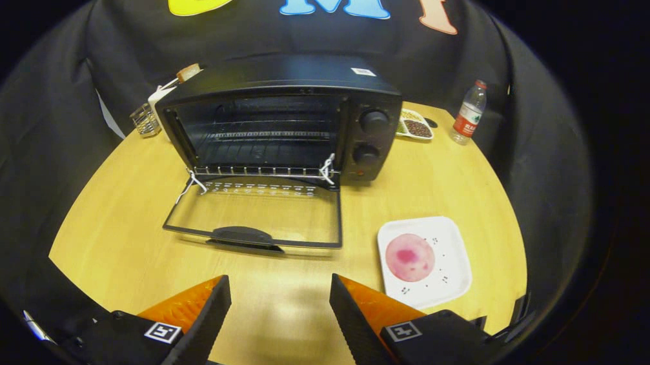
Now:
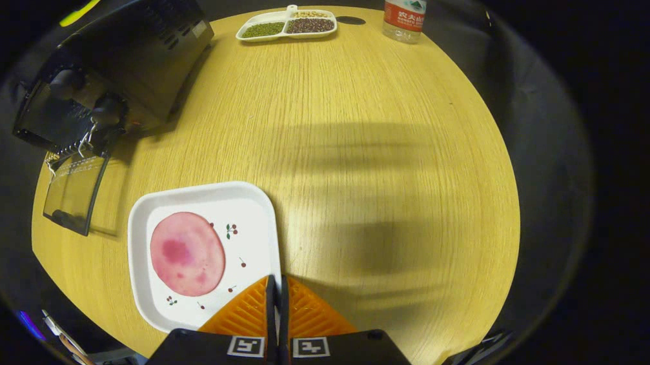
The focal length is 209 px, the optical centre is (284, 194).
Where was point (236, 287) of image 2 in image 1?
hidden
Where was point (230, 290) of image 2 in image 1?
hidden
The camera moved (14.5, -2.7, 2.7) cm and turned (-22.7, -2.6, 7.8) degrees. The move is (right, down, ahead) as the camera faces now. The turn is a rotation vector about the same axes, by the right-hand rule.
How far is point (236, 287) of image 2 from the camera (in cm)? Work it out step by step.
Same point in image 1: hidden, so can't triangulate
Depth ≈ 15.3 cm
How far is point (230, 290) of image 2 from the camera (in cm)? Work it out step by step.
Same point in image 1: hidden, so can't triangulate
Depth ≈ 15.5 cm
